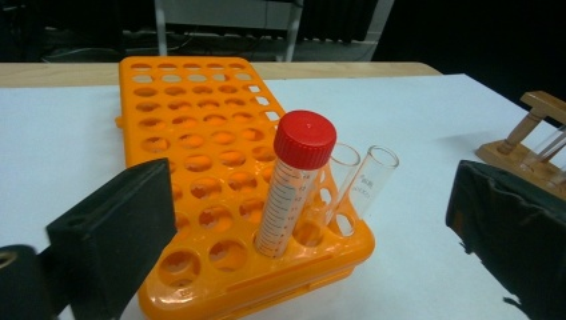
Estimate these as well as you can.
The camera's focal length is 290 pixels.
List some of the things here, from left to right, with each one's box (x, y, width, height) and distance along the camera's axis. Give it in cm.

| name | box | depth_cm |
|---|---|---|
| centrifuge tube with red cap | [255, 111, 81, 146] | 9.4 |
| clear glass test tube | [294, 143, 66, 104] | 13.5 |
| clear glass test tube | [347, 145, 52, 74] | 13.5 |
| wooden test tube rack | [477, 91, 89, 109] | 33.3 |

